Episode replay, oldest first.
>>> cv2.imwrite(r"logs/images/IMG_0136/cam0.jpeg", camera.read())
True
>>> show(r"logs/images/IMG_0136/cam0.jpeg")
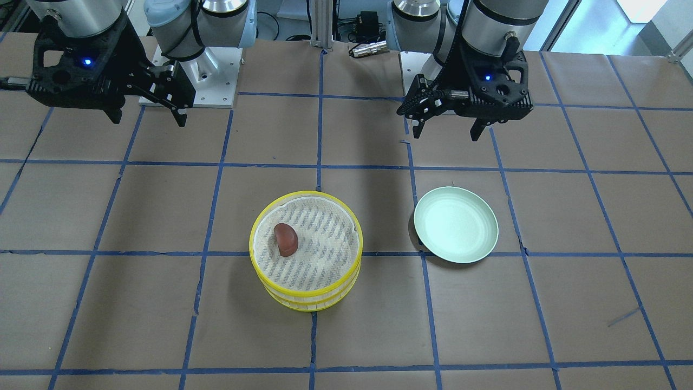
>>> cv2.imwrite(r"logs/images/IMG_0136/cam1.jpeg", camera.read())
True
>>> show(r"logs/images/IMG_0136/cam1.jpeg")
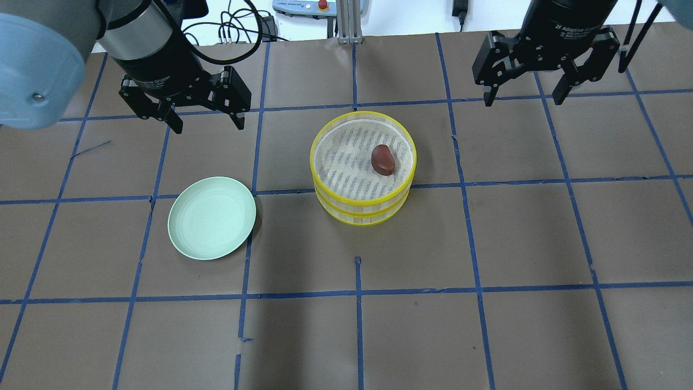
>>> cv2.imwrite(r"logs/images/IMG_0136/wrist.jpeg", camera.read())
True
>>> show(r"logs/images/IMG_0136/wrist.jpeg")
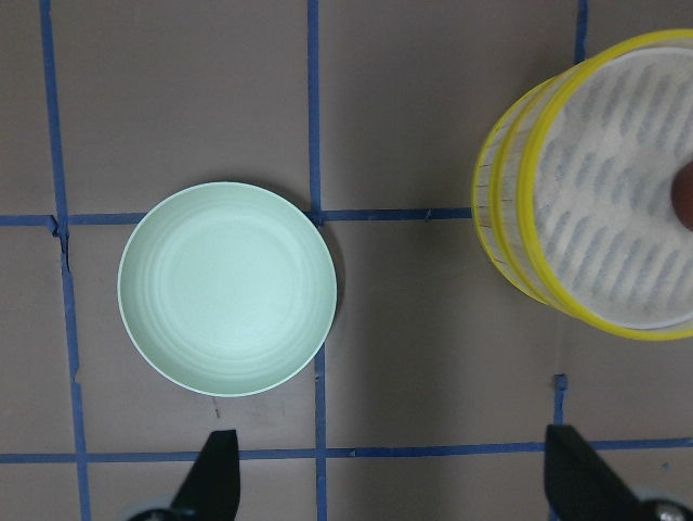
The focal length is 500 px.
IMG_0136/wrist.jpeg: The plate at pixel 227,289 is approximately 20.3cm in width.
